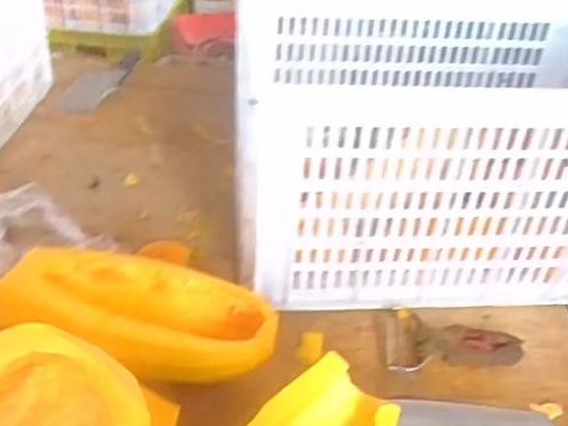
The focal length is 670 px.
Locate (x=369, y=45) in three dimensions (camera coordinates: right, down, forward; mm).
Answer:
(126, -246, 984)

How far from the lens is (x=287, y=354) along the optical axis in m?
0.757

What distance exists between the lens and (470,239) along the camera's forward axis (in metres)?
0.765

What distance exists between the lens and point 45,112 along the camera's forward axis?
3.867 feet

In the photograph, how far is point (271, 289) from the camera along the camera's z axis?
78.5 cm

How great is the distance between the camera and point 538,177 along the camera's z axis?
726 millimetres

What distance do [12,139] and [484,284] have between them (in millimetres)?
780

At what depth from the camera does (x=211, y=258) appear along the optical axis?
85.5 centimetres

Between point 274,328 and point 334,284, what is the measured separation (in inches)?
5.13

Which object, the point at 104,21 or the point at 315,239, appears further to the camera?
the point at 104,21

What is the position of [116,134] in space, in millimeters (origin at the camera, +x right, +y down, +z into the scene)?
(-286, -133, 1136)

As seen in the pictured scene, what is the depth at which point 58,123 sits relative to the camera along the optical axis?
3.781ft

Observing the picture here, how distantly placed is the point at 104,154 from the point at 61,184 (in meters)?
0.110

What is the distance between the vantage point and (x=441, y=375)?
733mm

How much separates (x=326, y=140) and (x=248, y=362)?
0.232m

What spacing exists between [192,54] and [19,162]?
70.3 cm

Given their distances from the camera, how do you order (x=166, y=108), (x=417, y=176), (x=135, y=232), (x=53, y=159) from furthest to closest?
(x=166, y=108) > (x=53, y=159) > (x=135, y=232) > (x=417, y=176)

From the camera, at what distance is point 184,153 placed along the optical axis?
1.087 m

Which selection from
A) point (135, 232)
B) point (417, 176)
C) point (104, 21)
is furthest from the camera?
point (104, 21)

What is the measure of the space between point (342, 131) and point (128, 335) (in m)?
0.286

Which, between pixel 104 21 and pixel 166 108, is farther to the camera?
pixel 104 21

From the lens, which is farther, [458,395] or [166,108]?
[166,108]

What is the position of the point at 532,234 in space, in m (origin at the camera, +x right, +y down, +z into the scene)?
(0.287, 0.025, 0.771)
